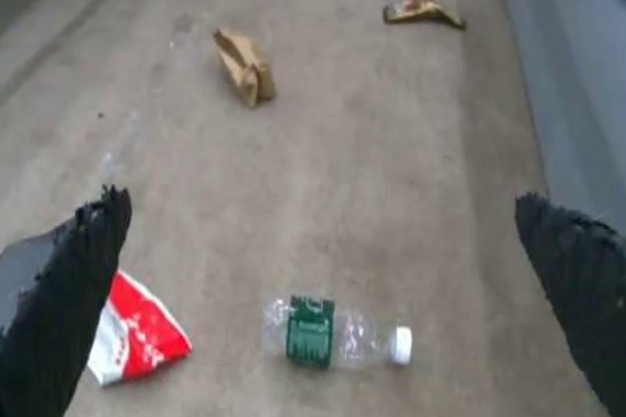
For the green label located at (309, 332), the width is 5.1 centimetres.
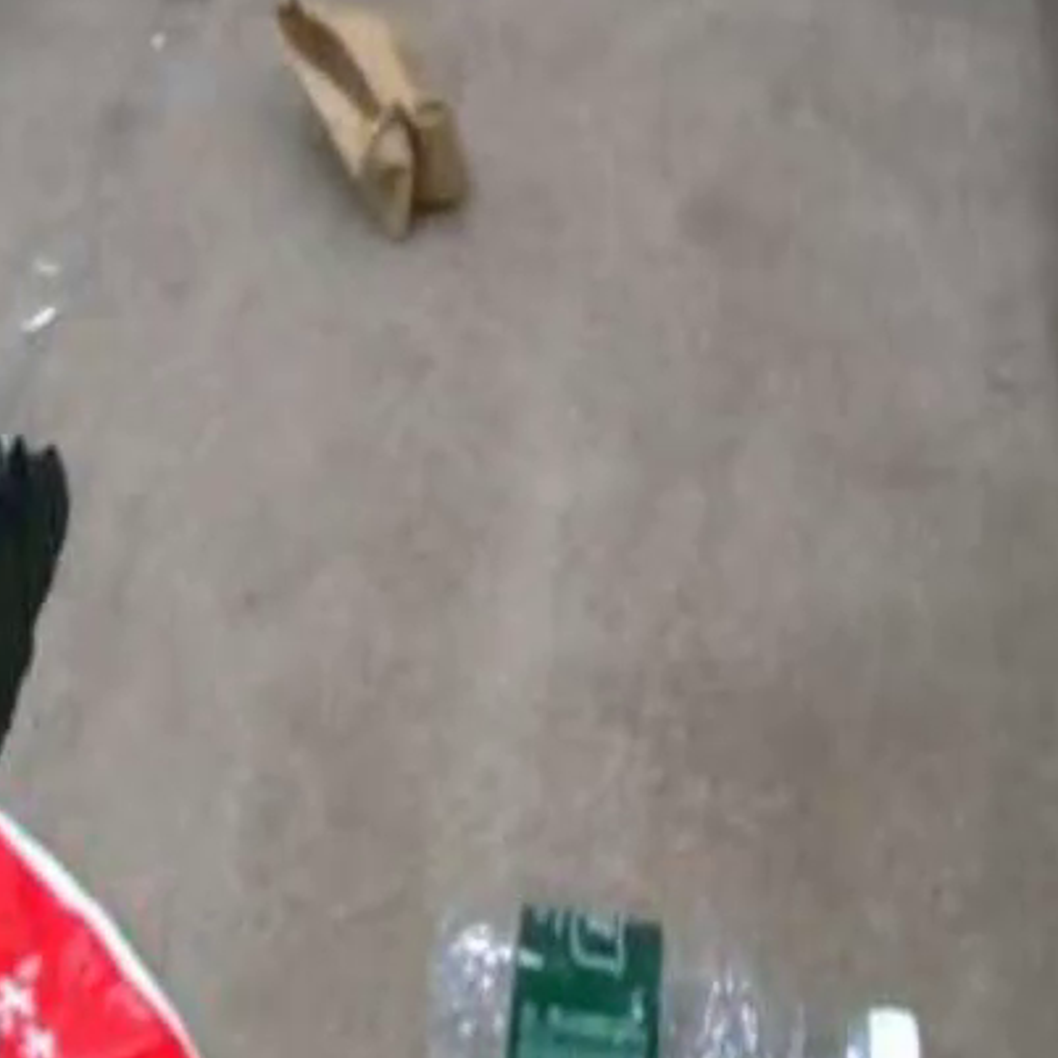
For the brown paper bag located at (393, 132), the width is 6.4 centimetres.
